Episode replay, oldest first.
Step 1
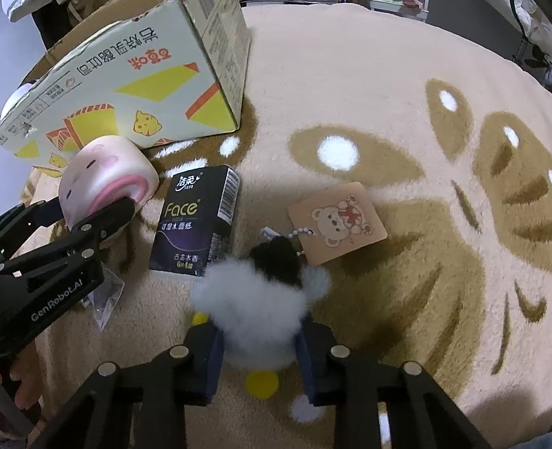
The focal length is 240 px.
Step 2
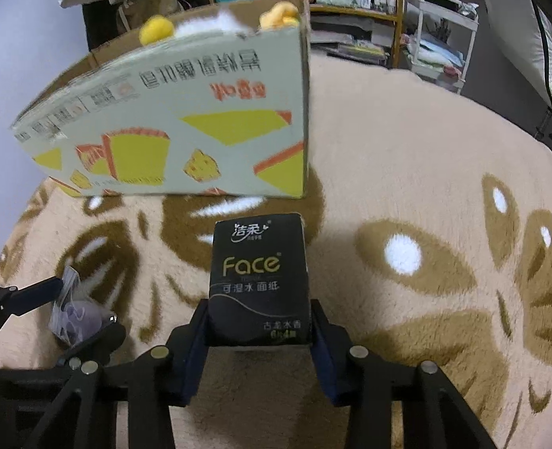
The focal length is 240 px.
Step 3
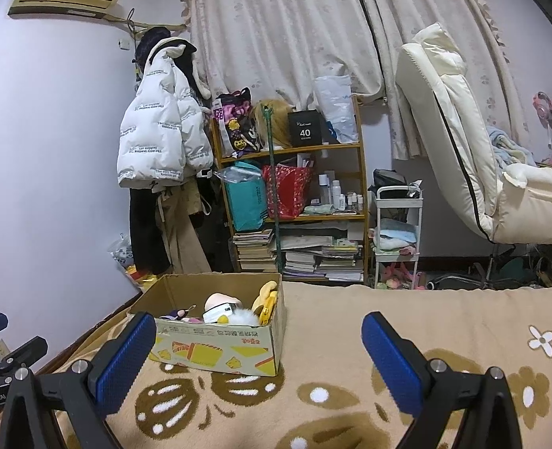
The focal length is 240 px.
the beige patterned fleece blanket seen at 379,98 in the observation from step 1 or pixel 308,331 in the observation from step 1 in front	pixel 308,331 in the observation from step 1
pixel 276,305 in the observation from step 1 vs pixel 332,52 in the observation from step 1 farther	pixel 332,52 in the observation from step 1
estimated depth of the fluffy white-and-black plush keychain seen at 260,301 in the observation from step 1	10.0 centimeters
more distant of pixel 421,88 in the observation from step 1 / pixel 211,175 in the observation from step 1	pixel 421,88 in the observation from step 1
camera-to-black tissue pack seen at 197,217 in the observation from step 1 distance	12.4 centimeters
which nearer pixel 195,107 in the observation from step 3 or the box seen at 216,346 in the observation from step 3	the box seen at 216,346 in the observation from step 3
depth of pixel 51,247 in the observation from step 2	16.6 centimeters
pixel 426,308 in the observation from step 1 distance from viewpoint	11.5 centimeters
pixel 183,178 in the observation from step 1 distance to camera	14.1 centimeters
